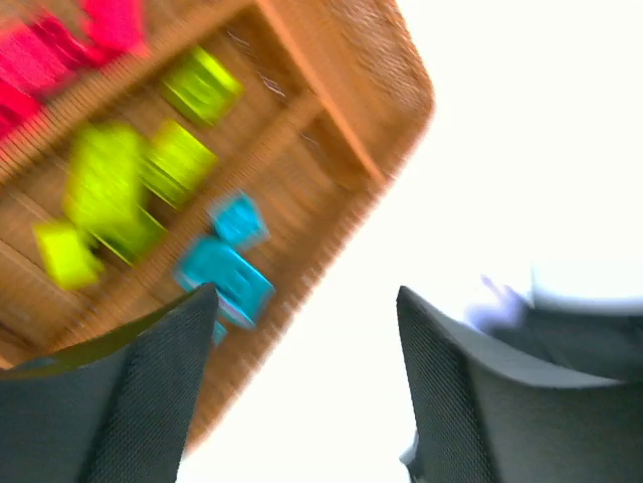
Prompt: How far from the camera would you say the spot at pixel (268, 265) is? Use millimeters.
Response: 339

Prompt: In the actual world, the spot at pixel (268, 265) is how far from the spot at pixel (91, 418)? Use millimeters.
Response: 270

Prompt: If I drew a straight line from the spot at pixel (379, 458) to the spot at pixel (276, 335), how long would it be? Use millimeters.
Response: 276

Prompt: Depth to the spot at pixel (91, 418), please. Use millimeters.
Response: 69

Prompt: Find the depth of the spot at pixel (379, 458). Use millimeters.
Response: 456

Prompt: How do the spot at pixel (528, 105) and the spot at pixel (575, 323) compare, which is closer to the camera?
Response: spot at pixel (575, 323)

